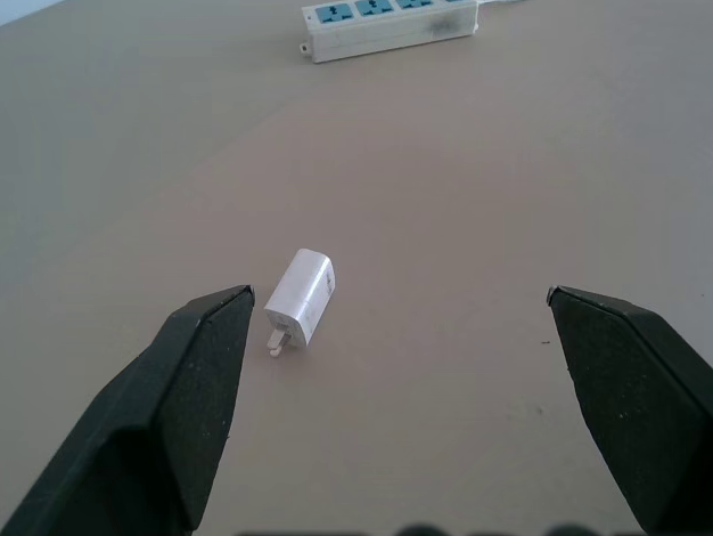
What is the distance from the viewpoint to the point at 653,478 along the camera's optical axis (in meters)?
0.068

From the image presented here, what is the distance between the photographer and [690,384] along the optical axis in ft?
0.203

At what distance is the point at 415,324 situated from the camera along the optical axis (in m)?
0.259

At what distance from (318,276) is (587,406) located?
6.61 inches

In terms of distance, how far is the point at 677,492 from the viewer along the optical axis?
0.063 meters

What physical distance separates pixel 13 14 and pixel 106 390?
697mm

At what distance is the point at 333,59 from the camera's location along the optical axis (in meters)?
0.460

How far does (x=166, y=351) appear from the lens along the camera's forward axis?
2.66 inches

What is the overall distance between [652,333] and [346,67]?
43.9 centimetres

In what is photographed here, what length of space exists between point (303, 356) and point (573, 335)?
0.576 ft

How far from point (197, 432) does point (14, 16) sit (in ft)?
2.311

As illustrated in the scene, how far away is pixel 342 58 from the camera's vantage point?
1.513 feet

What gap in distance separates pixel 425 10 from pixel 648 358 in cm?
46.1

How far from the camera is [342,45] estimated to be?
44.6cm

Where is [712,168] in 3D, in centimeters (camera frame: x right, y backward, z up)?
(27.4, -34.1, 7.7)

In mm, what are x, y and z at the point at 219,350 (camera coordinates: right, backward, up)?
(-24, -80, -15)

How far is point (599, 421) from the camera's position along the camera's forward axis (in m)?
0.082

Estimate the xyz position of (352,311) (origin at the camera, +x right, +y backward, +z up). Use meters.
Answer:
(-0.002, -0.266, -0.026)
